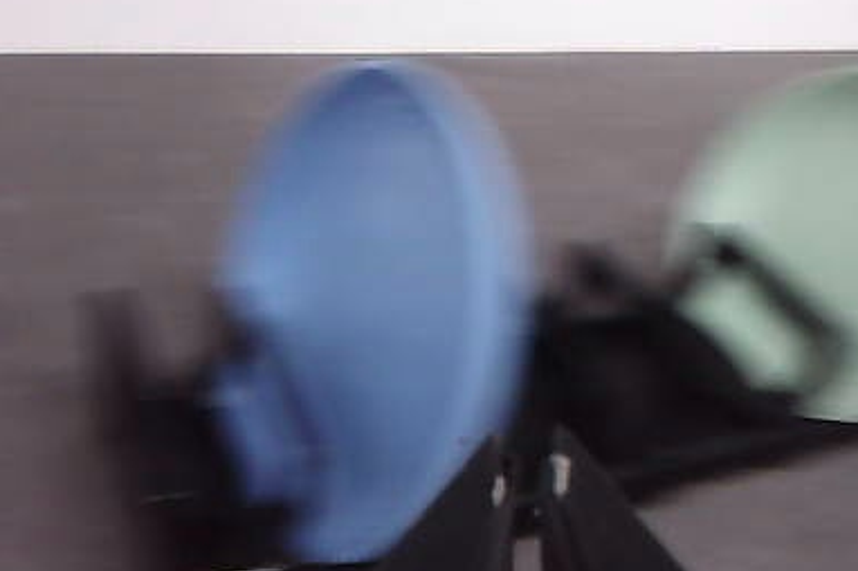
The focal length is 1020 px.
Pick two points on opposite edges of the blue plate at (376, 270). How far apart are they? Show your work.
True size ≈ 18.7 cm
Edge pixels: (359, 558), (386, 62)
Apparent size = √((386 − 359)² + (558 − 62)²) = 497 px
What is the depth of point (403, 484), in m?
0.373
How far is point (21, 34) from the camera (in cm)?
72.8
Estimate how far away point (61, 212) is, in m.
0.591
